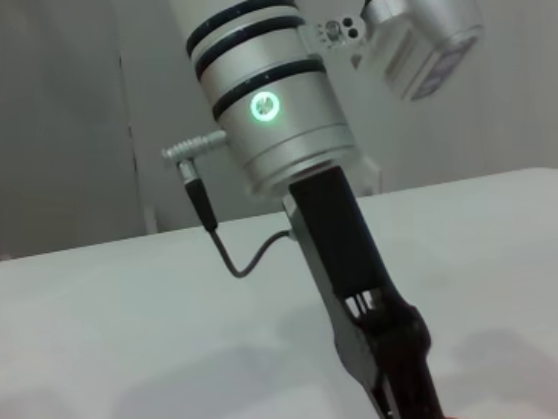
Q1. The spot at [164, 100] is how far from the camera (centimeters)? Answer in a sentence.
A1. The estimated depth of the spot at [164, 100] from the camera is 194.9 cm.

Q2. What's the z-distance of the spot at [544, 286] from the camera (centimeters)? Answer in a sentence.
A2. The camera sees the spot at [544, 286] at a depth of 68.3 cm.

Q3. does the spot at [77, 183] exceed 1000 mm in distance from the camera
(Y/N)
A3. Y.

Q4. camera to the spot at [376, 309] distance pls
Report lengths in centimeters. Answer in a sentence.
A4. The distance between the lens and the spot at [376, 309] is 39.6 cm.

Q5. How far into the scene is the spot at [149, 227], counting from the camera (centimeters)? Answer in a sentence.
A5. The spot at [149, 227] is at a depth of 207.4 cm.

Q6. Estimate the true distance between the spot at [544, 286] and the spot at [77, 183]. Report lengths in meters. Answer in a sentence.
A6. The straight-line distance between the spot at [544, 286] and the spot at [77, 183] is 1.453 m.

